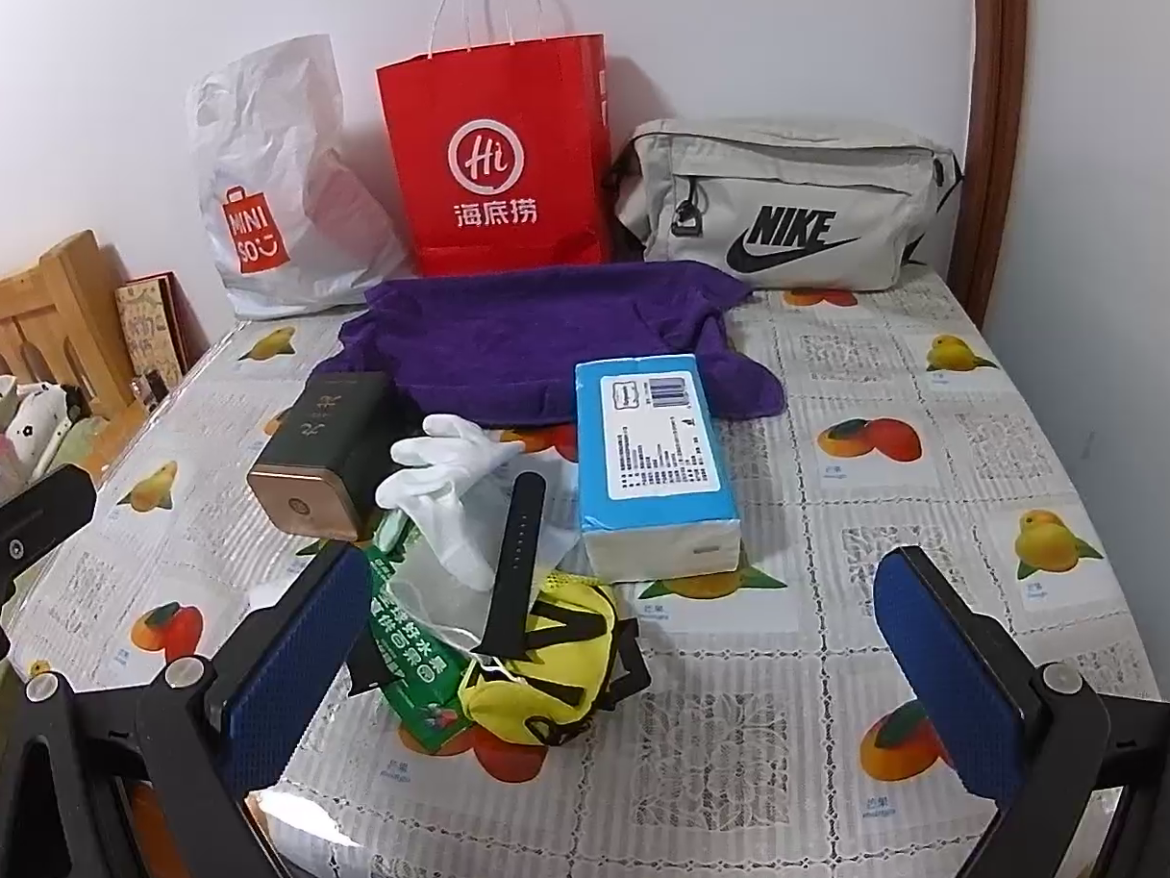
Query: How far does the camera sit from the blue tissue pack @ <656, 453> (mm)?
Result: 356 mm.
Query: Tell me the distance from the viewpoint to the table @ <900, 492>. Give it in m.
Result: 0.385 m.
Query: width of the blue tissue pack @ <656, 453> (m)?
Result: 0.088 m.
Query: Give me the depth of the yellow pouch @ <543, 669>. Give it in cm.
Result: 28.3 cm.
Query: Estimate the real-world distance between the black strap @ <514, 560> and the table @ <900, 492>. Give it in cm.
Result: 26.8 cm.
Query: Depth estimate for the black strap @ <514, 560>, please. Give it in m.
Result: 0.333 m.
